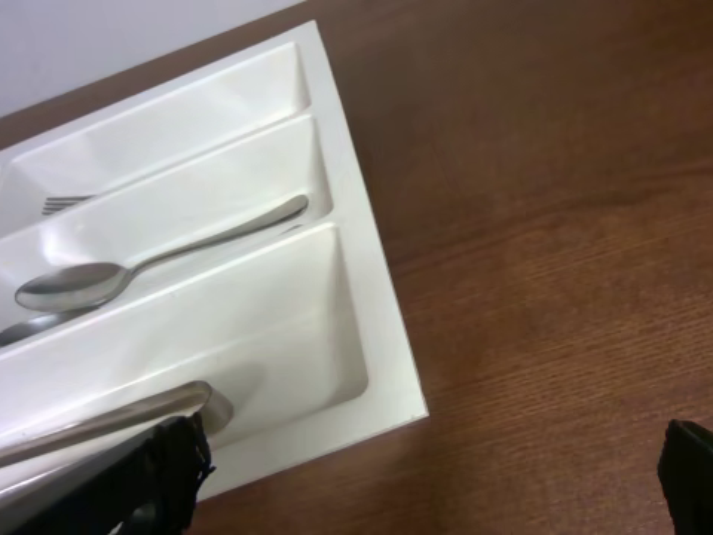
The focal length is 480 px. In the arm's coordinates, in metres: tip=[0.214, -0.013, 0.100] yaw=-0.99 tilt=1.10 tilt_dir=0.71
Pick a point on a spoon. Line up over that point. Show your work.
Spoon: pixel (85, 284)
Where the gripper would land: (500, 533)
Error right in the picture ≈ -0.252 m
Error up in the picture ≈ 0.146 m
Picture right, in the arm's axes = (cos(yaw), sin(yaw)) = (cos(-0.99), sin(-0.99)) = (0.549, -0.836)
Picture up, in the arm's axes = (-sin(yaw), cos(yaw)) = (0.836, 0.549)
Move = error right * picture right + error up * picture up = -0.252 * (0.549, -0.836) + 0.146 * (0.836, 0.549) = (-0.016, 0.291) m
Target = tip + move = (0.214, -0.013) + (-0.016, 0.291) = (0.198, 0.278) m
Length of the move = sqrt((-0.016)^2 + 0.291^2) = 0.291 m
Lined up before the move (within 0.02 m)? 0.291 >= 0.02, so no
